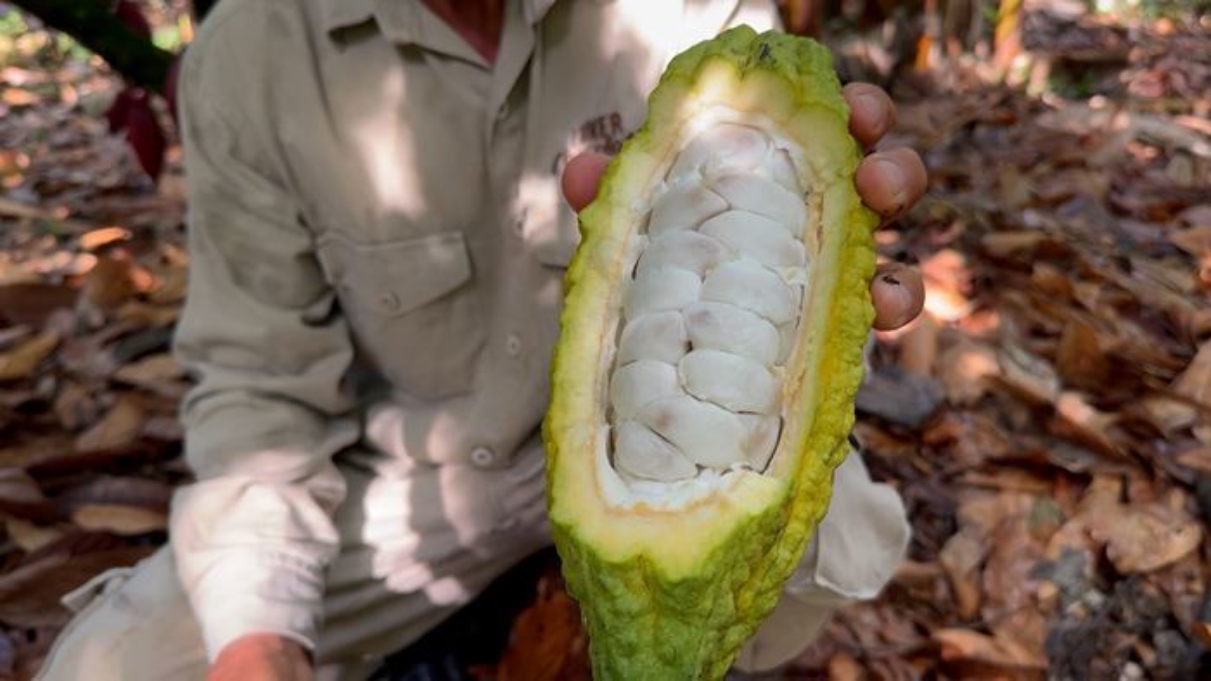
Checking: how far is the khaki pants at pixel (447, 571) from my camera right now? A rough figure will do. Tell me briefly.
Around 1.4 m.
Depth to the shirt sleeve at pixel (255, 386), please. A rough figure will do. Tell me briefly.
About 1.3 m.
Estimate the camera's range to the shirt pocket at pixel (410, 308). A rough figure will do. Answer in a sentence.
The depth is 1.3 m.
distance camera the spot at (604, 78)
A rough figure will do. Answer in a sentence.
It's about 1.3 m away.
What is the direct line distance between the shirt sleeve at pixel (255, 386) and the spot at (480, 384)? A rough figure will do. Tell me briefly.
About 0.2 m.
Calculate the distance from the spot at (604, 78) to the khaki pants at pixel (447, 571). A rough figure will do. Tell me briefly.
Around 0.4 m, point to point.
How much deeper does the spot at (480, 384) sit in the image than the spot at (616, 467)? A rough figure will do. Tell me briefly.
Something like 0.4 m.
